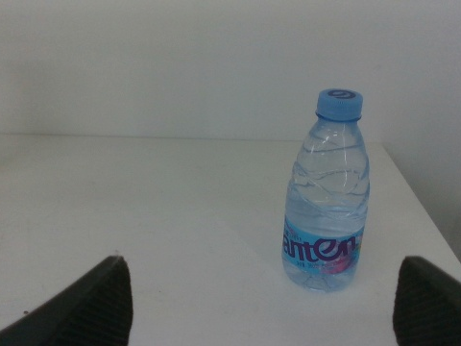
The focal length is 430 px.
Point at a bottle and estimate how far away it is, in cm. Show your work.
Pixel: (327, 197)
Endpoints: (317, 289), (338, 89)
Size in the image = √((338 − 317)² + (289 − 89)²) = 201 px
Physical size ≈ 16.6 cm
Distance from the camera = focal length × physical size ÷ size in the image = 430 × 16.6 ÷ 201 = 35.5 cm
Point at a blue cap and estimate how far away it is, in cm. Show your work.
Pixel: (340, 102)
Endpoints: (318, 102), (361, 108)
Size in the image = √((361 − 318)² + (108 − 102)²) = 43 px
Physical size ≈ 3.0 cm
Distance from the camera = focal length × physical size ÷ size in the image = 430 × 3.0 ÷ 43 = 30.0 cm
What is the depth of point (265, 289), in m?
0.38
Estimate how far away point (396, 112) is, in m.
0.64
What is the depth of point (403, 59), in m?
0.60
